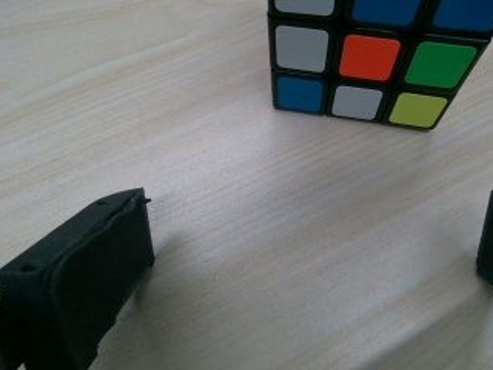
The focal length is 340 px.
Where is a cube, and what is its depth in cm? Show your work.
Pixel: (375, 57)
Edge pixels: (271, 64), (475, 64)
Size in the image = 475 - 271 = 204 px
Real size: about 5.6 cm
Depth = focal length * real size / size in the image = 340 * 5.6 / 204 = 9.3 cm
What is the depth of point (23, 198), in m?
0.106
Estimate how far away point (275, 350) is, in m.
0.087
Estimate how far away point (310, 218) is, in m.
0.103
